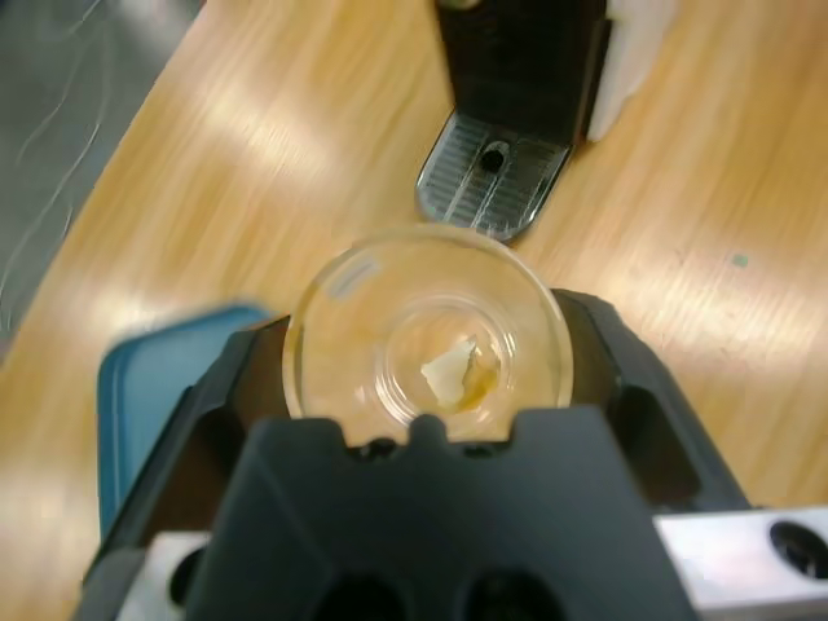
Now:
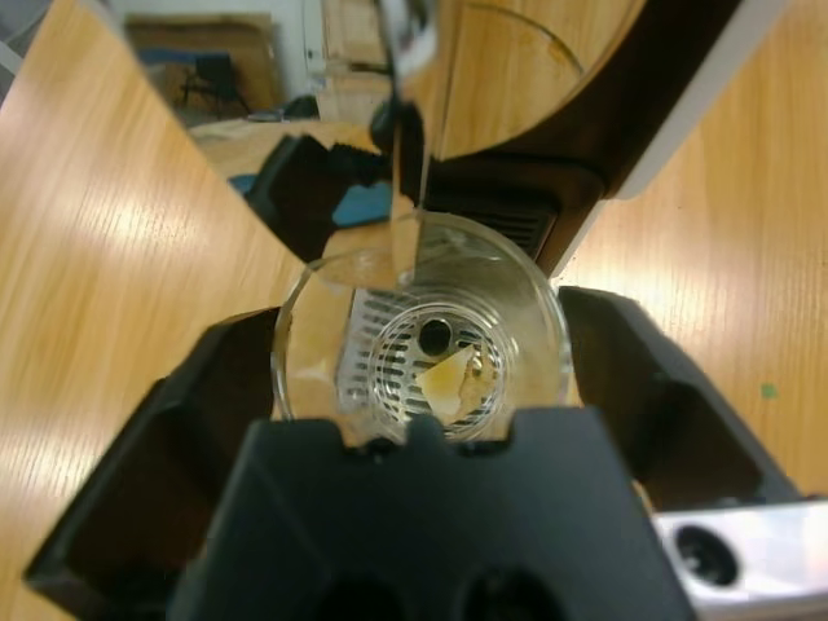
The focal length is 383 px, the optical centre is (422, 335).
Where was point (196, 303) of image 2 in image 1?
[333, 125]
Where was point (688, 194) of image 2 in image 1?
[727, 104]
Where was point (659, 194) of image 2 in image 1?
[702, 99]
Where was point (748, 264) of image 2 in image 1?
[757, 164]
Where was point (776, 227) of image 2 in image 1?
[793, 141]
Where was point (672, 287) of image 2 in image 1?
[687, 170]
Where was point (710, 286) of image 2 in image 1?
[720, 175]
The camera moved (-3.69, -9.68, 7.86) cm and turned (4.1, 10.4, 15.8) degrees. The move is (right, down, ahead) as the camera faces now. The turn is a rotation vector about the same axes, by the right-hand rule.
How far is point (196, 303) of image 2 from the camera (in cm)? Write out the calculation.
Match in image 1: (333, 125)
Lens distortion: small
Corrected for the turn = (333, 125) rotated by (-4.1, -10.4, -15.8) degrees = (207, 188)
Disparity in y = 188 - 303 = -115 px
Pixels from centre = 188 - 335 = -147 px
Depth = (focal length * move down - pixels from centre * move ahead) / disparity = (383 * (-9.68) - (-147) * 7.86) / (-115) = (-3707.44 - (-1155.42)) / (-115) = -2552.02 / (-115) = 22.2 cm
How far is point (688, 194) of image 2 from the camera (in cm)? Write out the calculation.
Match in image 1: (727, 104)
Lens distortion: small
Corrected for the turn = (727, 104) rotated by (-4.1, -10.4, -15.8) degrees = (560, 105)
Disparity in x = 560 - 688 = -128 px
Pixels from centre = 560 - 422 = 138 px
Depth = (focal length * move right - pixels from centre * move ahead) / disparity = (383 * (-3.69) - 138 * 7.86) / (-128) = (-1413.27 - 1084.68) / (-128) = -2497.95 / (-128) = 19.5 cm
